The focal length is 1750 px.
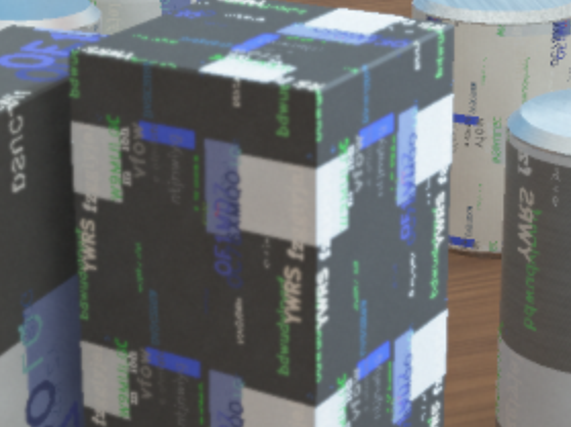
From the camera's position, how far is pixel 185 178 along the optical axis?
1.304 feet

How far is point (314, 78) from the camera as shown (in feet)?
1.25

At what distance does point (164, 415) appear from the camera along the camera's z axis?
423 mm

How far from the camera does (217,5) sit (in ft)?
1.45
